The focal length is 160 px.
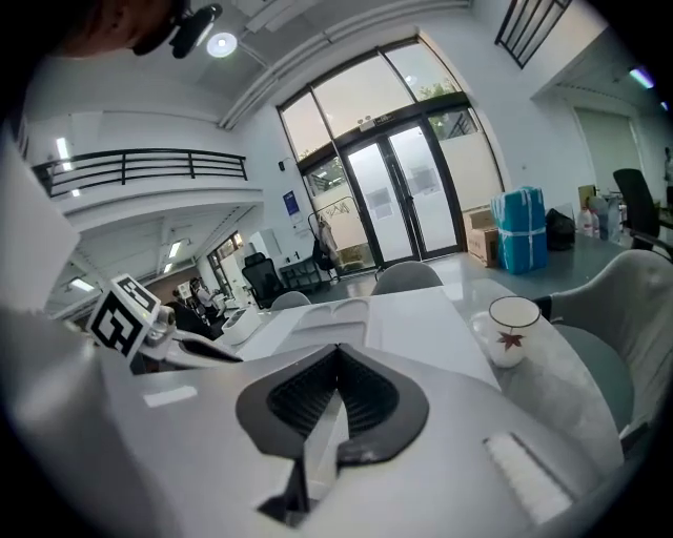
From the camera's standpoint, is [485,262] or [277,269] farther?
[277,269]

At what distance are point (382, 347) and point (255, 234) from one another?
3527mm

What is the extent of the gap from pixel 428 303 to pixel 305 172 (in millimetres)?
3309

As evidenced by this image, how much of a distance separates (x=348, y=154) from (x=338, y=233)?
1468 mm

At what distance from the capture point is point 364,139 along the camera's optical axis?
2241mm

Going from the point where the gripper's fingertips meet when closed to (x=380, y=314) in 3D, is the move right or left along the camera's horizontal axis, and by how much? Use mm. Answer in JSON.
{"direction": "right", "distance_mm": 125}

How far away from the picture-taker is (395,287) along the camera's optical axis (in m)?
0.69

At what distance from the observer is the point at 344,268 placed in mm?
3249

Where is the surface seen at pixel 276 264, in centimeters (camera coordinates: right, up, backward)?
(-135.5, 5.8, -325.5)

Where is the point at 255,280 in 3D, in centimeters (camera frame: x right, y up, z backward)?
(-123.8, -19.2, -216.3)

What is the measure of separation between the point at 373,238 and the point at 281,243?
6.429 ft

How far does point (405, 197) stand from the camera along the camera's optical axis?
2.38m

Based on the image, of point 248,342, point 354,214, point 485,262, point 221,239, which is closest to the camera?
point 248,342

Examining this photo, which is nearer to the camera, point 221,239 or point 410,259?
point 410,259

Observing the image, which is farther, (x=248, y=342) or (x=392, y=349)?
(x=248, y=342)

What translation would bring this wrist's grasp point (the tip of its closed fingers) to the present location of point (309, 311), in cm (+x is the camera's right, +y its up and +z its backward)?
(-7.9, -7.6, -33.6)

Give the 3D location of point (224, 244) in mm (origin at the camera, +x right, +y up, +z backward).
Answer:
(-3720, 735, -4458)

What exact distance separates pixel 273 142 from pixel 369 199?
2310 millimetres

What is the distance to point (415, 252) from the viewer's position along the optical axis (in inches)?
102.51

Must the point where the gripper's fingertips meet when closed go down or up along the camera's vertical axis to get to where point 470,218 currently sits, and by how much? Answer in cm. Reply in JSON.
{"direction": "up", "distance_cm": 72.6}

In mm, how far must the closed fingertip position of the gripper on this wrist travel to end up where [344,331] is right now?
213

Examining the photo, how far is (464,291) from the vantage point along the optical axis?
0.37 metres

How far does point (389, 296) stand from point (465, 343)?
298 millimetres

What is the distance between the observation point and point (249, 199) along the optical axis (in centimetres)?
285.9

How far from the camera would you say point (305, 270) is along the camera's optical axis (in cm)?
310.6

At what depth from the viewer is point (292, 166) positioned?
8.939ft

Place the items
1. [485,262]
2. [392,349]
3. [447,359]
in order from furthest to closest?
[485,262] → [392,349] → [447,359]
